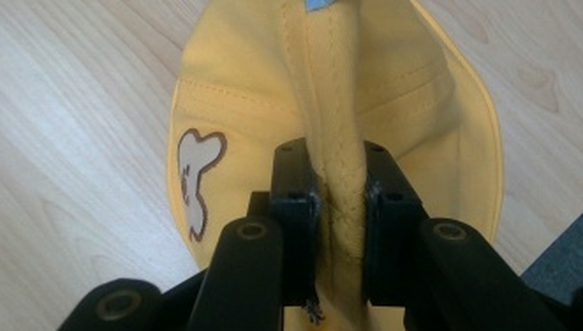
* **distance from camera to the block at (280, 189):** Block not visible.
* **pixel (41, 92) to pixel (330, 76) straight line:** 22.6 cm.
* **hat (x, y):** (332, 102)
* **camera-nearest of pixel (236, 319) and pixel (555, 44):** Pixel (236, 319).
